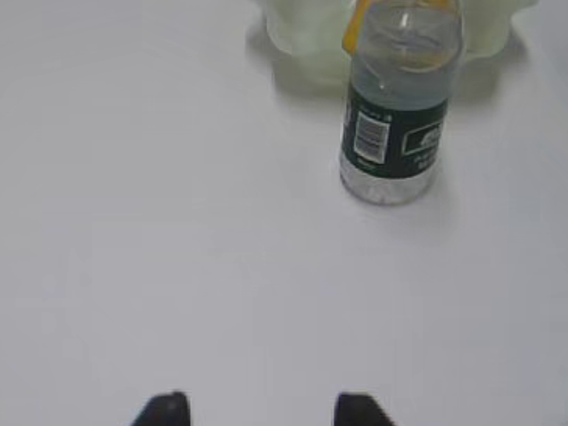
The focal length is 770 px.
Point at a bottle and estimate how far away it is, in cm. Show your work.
Position in the image: (409, 44)
Edge pixels: (354, 50), (460, 59)
Span in pixels = √((460 - 354)² + (59 - 50)²) = 106 px
Physical span ≈ 5.6 cm
Depth = focal length · physical span / span in pixels = 770 · 5.6 / 106 = 40.7 cm
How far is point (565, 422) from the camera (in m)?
0.378
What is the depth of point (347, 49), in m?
0.541
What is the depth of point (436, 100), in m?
0.418
